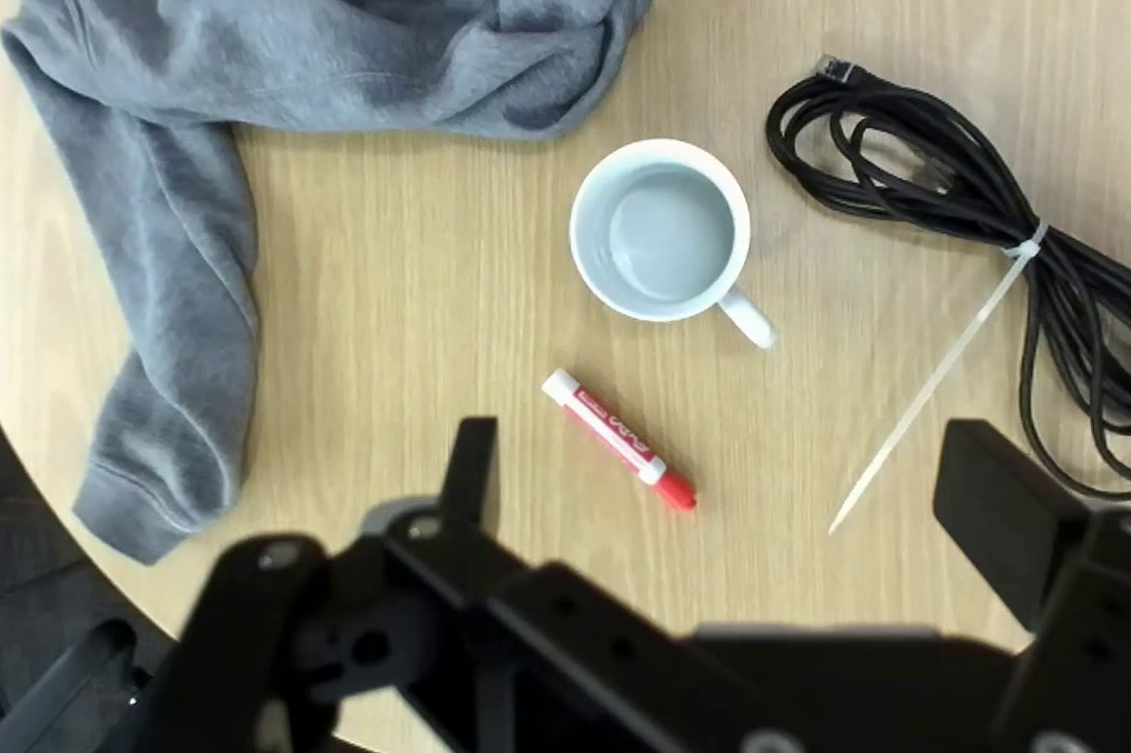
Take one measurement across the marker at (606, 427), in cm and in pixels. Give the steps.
True size ~ 12.0 cm
Endpoints: (550, 376), (694, 508)
Size in the image = sqrt((694 - 550)**2 + (508 - 376)**2) = 195 px
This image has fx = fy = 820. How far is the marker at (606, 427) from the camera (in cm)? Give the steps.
Depth = focal length * true size / size in the image = 820 * 12.0 / 195 = 50.5 cm
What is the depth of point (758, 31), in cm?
48.3
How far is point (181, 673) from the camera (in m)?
0.086
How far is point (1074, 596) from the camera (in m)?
0.093
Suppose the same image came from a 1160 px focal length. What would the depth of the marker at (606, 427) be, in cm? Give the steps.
Depth = focal length * true size / size in the image = 1160 * 12.0 / 195 = 71.4 cm
